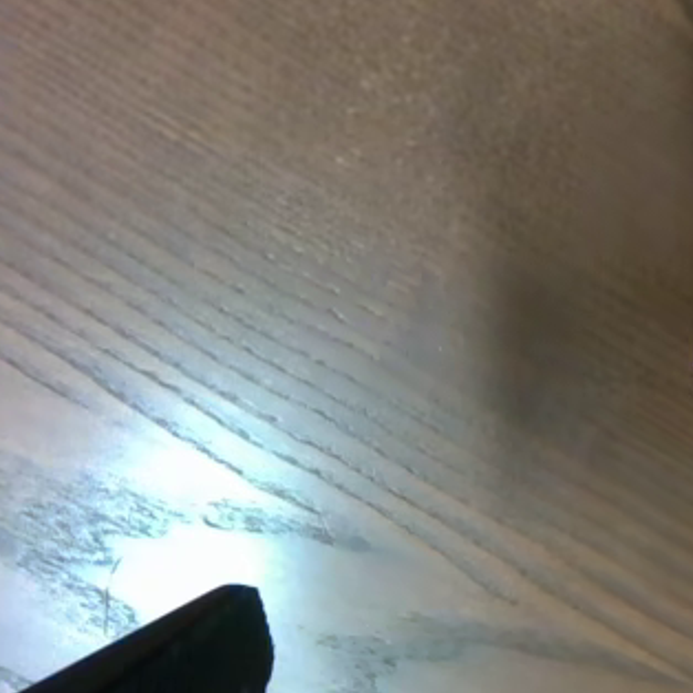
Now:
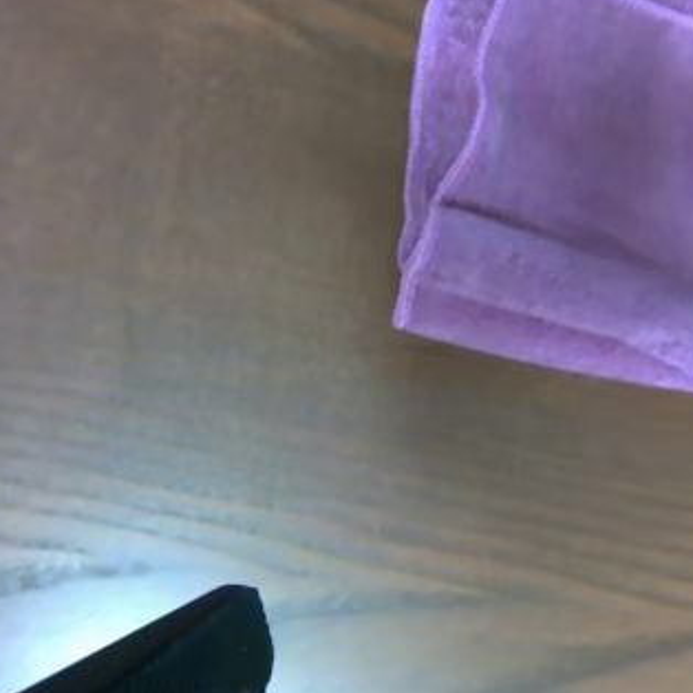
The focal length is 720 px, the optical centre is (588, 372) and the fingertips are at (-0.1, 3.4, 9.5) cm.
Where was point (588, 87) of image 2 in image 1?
out of view
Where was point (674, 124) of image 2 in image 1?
out of view
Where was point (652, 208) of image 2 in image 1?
out of view
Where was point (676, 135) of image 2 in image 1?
out of view
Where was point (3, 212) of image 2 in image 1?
[334, 134]
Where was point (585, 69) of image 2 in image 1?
out of view
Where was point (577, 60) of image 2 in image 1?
out of view
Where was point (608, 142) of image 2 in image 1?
out of view
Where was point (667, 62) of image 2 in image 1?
out of view
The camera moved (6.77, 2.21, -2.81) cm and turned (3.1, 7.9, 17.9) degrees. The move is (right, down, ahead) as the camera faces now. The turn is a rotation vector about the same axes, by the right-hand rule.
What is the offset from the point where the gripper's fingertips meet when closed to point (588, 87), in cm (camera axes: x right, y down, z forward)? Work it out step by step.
Match in image 1: out of view, so can't triangulate
Depth by eye ≈ 25.9 cm
Right of the camera = (x - centre x) × depth / focal length = (588 - 588) × 25.9 / 720 = 0.0 cm
Down from the camera = (y - centre y) × depth / focal length = (87 - 372) × 25.9 / 720 = -10.3 cm
From the fingertips = (right, down, depth) - fingertips = (0.0, -10.3, 25.9) - (-0.1, 3.4, 9.5) = (0.1, -13.7, 16.4) cm
Would the fingertips close on that exact spot? no
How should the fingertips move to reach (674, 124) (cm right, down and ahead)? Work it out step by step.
Match in image 1: out of view, so can't triangulate
Depth by eye ≈ 27.2 cm
Right of the camera = (x - centre x) × depth / focal length = (674 - 588) × 27.2 / 720 = 3.2 cm
Down from the camera = (y - centre y) × depth / focal length = (124 - 372) × 27.2 / 720 = -9.4 cm
From the fingertips = (right, down, depth) - fingertips = (3.2, -9.4, 27.2) - (-0.1, 3.4, 9.5) = (3.3, -12.8, 17.7) cm
Would the fingertips close on that exact spot? no
